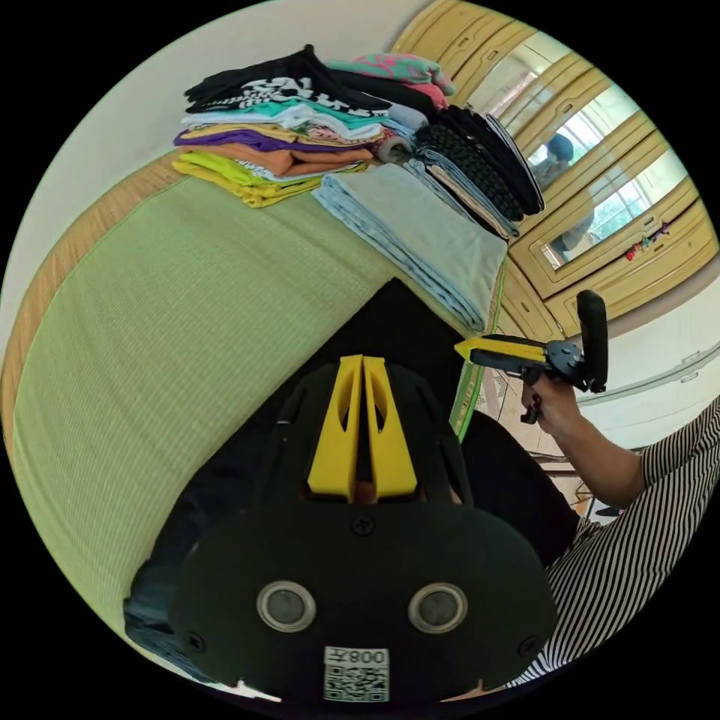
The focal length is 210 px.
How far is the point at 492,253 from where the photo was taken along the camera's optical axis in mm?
541

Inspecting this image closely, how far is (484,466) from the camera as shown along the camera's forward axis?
0.324 m

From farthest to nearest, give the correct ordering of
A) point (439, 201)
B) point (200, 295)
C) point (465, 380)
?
point (439, 201) → point (465, 380) → point (200, 295)

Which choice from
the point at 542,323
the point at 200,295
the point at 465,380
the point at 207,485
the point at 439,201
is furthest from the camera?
the point at 542,323

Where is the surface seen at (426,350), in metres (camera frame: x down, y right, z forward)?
(-0.031, 0.117, 0.374)

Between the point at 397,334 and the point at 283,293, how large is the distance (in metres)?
0.210

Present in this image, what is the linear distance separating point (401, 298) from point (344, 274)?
119mm

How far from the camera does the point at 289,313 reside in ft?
1.062

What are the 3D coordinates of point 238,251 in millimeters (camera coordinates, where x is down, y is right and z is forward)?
(-216, -231, 319)

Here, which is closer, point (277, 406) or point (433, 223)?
point (277, 406)

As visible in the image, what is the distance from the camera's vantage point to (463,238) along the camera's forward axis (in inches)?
19.59

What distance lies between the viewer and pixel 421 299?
0.423m

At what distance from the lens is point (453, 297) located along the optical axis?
41.8cm

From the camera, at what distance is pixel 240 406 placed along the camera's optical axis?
267mm

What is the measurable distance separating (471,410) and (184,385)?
0.494 m

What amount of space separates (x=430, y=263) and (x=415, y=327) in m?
0.145

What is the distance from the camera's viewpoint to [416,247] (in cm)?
39.2

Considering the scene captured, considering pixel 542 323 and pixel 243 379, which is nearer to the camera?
pixel 243 379

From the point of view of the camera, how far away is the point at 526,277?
44.93 inches

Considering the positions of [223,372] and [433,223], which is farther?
[433,223]

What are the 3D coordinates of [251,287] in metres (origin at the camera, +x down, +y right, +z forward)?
(-0.135, -0.187, 0.313)

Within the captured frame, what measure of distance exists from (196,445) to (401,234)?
526 mm

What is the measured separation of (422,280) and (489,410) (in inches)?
51.73
